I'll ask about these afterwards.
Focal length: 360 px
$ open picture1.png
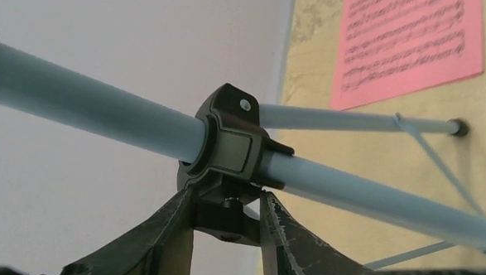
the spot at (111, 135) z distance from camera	130 mm
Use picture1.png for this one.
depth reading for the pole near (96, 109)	123 mm
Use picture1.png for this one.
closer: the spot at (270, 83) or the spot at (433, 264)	the spot at (433, 264)
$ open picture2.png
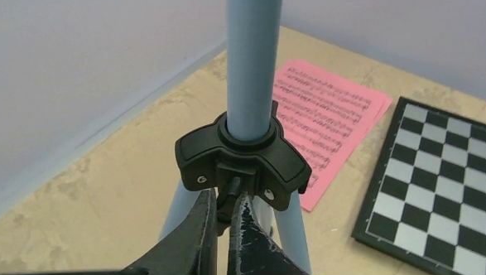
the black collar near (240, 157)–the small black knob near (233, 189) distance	14 mm
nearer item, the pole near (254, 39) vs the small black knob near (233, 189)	the pole
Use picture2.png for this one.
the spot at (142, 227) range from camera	472 mm
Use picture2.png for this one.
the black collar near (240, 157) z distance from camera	154 mm
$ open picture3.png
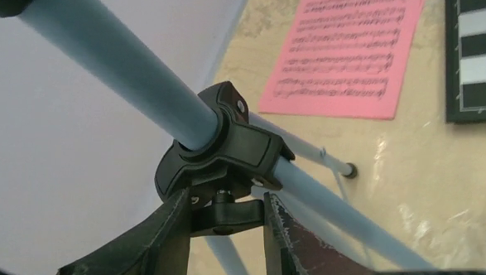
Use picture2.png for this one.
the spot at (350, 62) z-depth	749 mm
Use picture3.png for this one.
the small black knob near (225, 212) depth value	144 mm
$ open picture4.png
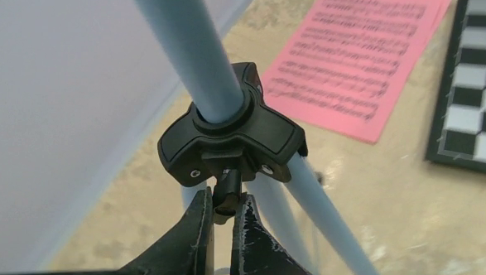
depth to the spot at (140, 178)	547 mm
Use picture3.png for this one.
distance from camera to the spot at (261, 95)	591 mm
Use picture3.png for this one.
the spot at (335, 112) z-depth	500 mm
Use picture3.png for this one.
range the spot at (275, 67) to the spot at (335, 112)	156 mm
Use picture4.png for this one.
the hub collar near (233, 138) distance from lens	141 mm
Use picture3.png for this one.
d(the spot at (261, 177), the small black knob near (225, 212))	21 mm
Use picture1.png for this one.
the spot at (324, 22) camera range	630 mm
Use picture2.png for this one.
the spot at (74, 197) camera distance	503 mm
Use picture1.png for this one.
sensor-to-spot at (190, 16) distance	629 mm
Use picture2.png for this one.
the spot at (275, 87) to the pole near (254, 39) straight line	571 mm
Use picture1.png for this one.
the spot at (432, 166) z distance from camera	387 mm
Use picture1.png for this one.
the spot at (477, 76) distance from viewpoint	379 mm
